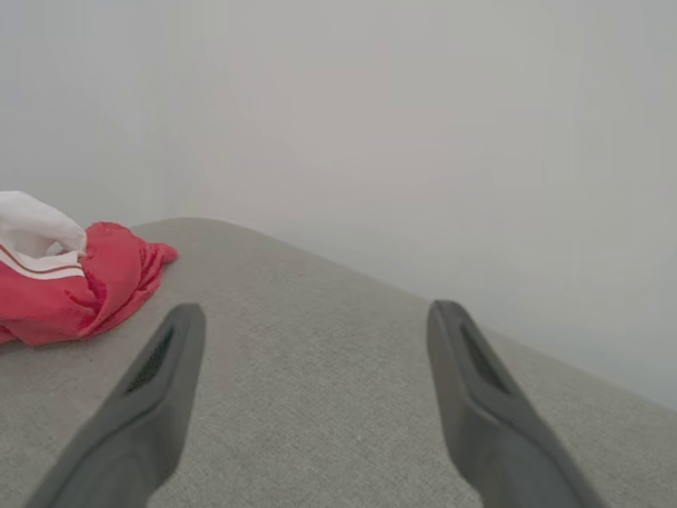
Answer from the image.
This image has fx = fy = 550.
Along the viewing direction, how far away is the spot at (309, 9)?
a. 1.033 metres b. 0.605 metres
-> b
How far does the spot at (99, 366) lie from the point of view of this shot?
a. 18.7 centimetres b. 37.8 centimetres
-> b
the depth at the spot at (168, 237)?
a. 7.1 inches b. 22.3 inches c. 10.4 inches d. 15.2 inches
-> b
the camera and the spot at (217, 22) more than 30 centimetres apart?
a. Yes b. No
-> a
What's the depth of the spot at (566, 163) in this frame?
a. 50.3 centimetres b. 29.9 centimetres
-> a
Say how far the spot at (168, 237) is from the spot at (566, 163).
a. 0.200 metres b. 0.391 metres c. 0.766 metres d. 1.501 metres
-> b
